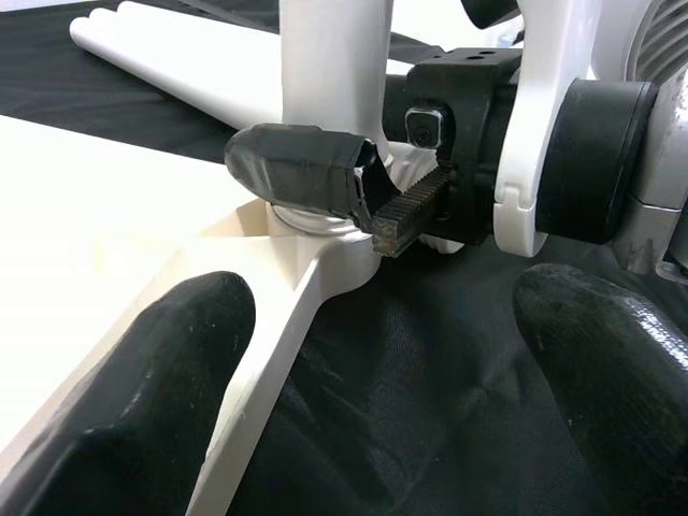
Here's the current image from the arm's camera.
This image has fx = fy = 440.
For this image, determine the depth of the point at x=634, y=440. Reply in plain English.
From where the picture was taken, the point at x=634, y=440 is about 61 millimetres away.
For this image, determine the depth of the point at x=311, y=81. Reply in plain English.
From where the picture was taken, the point at x=311, y=81 is about 136 millimetres away.
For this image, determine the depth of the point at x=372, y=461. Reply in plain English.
From where the picture was taken, the point at x=372, y=461 is about 146 millimetres away.
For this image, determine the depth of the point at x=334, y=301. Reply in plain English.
From where the picture was taken, the point at x=334, y=301 is about 196 millimetres away.
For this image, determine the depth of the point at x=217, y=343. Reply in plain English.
From where the picture was taken, the point at x=217, y=343 is about 79 millimetres away.
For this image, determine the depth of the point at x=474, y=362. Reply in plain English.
From where the picture was taken, the point at x=474, y=362 is about 177 millimetres away.
